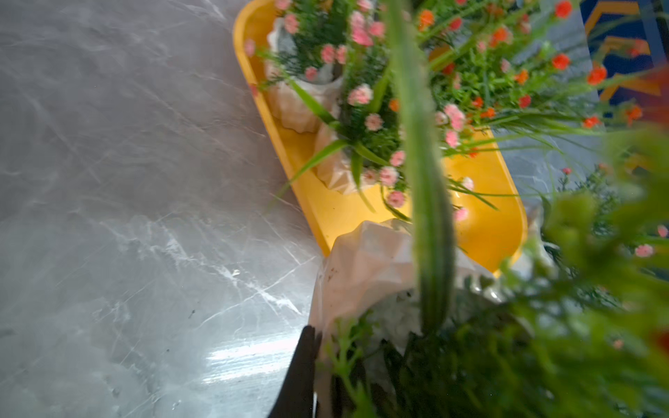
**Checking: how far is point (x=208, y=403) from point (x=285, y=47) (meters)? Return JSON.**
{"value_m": 0.333}

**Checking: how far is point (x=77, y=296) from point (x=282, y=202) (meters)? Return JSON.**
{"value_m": 0.208}

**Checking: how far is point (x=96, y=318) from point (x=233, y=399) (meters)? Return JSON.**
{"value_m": 0.151}

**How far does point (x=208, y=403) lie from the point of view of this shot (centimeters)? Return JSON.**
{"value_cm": 23.7}

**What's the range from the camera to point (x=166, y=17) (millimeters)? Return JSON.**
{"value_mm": 271}

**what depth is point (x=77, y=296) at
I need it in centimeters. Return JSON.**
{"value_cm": 22.0}

